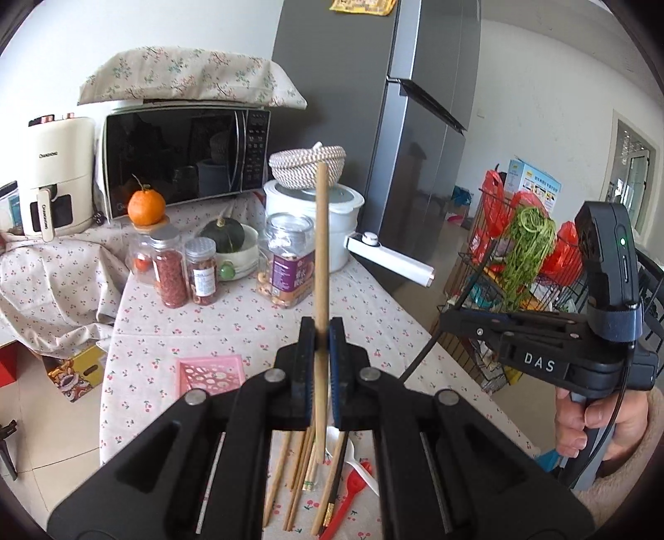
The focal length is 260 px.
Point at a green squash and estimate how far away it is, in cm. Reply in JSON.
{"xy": [222, 234], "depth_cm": 50.6}
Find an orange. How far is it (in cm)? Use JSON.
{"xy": [147, 206], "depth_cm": 40.4}
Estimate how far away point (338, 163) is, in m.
0.54
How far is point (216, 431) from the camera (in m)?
0.06
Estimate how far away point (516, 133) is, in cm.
185.3
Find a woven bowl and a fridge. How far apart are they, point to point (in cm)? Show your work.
Woven bowl: pixel (306, 164), depth ~ 51.2 cm
Fridge: pixel (414, 124), depth ~ 61.6 cm
Offset across the image ~ 34.9 cm
Depth offset = 61.6 - 51.2 = 10.4 cm
Straight-line distance = sqrt(offset across the image**2 + depth offset**2) = sqrt(34.9**2 + 10.4**2) = 36.4 cm
